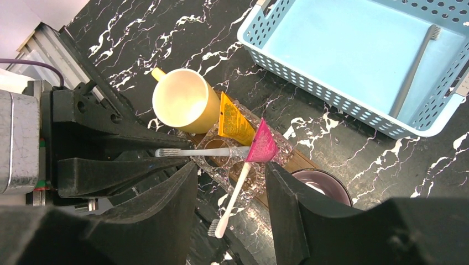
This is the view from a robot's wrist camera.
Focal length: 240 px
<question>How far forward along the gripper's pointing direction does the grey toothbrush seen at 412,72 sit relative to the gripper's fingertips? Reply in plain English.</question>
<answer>The along-axis distance from the fingertips to the grey toothbrush seen at 412,72 works out to 8.7 in.</answer>
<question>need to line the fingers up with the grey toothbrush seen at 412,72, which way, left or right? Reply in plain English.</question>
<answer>To bring the tool in line with the grey toothbrush seen at 412,72, nudge it right.</answer>
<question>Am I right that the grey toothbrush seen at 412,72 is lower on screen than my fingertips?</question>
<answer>No.</answer>
